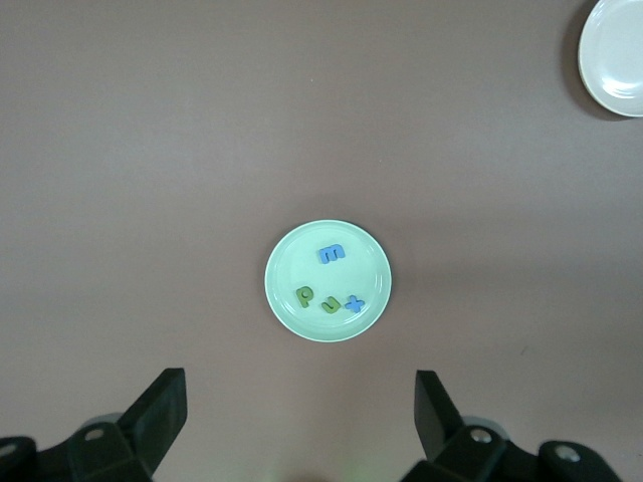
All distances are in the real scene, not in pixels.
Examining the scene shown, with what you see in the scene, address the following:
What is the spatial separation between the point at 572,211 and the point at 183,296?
65.3 centimetres

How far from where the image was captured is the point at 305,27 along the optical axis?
57.8cm

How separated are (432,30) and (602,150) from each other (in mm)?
330

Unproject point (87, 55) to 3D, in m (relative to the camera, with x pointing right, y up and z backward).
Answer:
(-0.355, 0.285, -0.579)

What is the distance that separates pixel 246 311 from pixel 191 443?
26.7 centimetres

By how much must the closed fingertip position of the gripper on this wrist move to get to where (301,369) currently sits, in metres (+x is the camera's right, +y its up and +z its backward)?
(-0.029, -0.150, -0.503)

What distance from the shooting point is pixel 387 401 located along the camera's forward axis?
2.227 ft

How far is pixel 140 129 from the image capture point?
59.7 cm

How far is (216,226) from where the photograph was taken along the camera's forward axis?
2.050 feet

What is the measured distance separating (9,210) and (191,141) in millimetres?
313

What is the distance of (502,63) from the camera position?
0.591m

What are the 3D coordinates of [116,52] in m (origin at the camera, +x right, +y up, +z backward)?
(-0.313, 0.289, -0.579)

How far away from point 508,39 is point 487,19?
0.145 ft

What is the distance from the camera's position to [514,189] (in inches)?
24.52

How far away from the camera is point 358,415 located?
2.240ft

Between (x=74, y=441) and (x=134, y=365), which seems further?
(x=134, y=365)

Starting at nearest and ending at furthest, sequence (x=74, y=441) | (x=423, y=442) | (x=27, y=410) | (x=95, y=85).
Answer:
(x=74, y=441)
(x=423, y=442)
(x=95, y=85)
(x=27, y=410)

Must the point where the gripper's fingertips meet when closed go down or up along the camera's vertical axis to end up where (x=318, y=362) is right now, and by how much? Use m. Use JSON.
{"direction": "down", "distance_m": 0.137}

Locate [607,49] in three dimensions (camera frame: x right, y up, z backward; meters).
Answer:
(0.424, 0.293, -0.580)

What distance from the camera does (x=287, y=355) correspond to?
663 millimetres

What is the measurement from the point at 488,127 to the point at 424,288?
27.6cm

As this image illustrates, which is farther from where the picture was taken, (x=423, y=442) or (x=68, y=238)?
(x=68, y=238)

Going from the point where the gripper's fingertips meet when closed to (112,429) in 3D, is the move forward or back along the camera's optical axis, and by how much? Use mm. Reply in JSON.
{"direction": "back", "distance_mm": 57}

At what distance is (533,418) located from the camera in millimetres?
689

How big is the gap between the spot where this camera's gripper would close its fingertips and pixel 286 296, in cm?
48.0

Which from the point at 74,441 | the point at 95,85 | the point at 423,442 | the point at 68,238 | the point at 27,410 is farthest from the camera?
the point at 27,410

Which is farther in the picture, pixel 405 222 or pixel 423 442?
pixel 405 222
